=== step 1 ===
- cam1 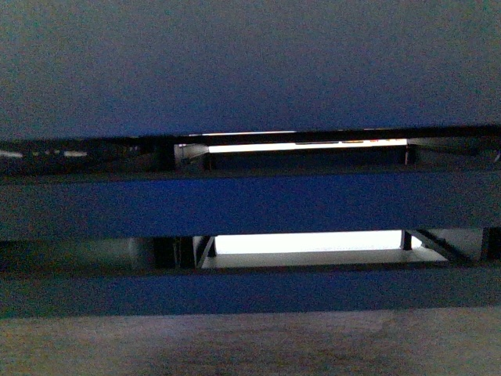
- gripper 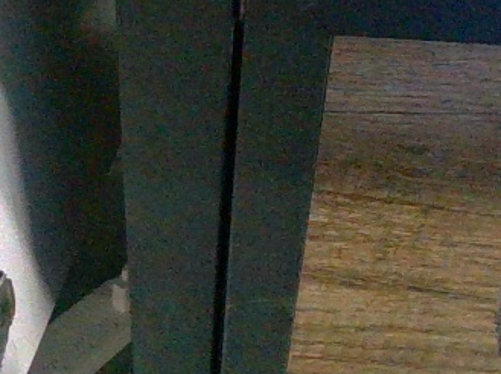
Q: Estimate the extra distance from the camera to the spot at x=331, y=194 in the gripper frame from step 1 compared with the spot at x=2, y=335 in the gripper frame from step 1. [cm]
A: approx. 11.9 centimeters
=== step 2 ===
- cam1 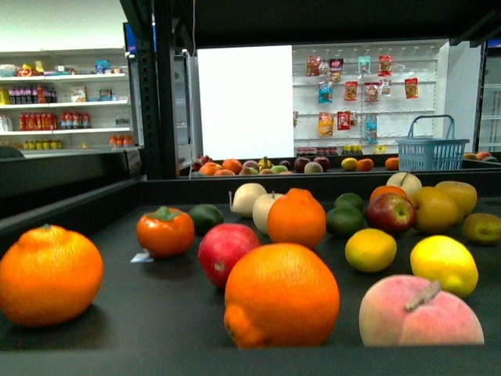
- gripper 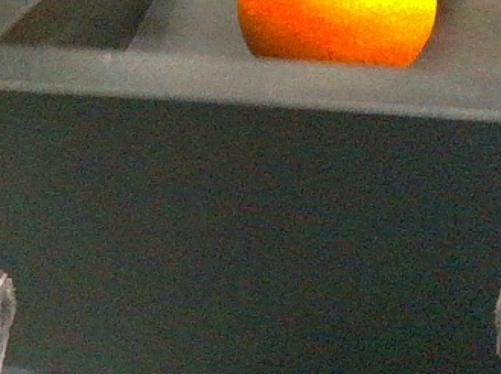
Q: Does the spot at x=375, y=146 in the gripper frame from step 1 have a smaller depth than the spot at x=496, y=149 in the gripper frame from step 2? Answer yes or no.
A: no
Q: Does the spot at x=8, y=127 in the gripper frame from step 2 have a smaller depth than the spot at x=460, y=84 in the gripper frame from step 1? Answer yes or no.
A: yes
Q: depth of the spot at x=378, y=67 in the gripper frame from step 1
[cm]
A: approx. 19.0 centimeters
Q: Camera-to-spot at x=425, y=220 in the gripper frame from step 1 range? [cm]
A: approx. 22.0 centimeters
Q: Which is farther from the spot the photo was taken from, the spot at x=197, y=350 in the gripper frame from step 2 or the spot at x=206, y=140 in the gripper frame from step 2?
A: the spot at x=197, y=350 in the gripper frame from step 2
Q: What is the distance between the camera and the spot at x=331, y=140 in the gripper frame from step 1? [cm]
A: approx. 20.2 centimeters
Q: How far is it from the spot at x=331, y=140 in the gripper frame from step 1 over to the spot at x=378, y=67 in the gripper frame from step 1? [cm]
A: approx. 2.8 centimeters
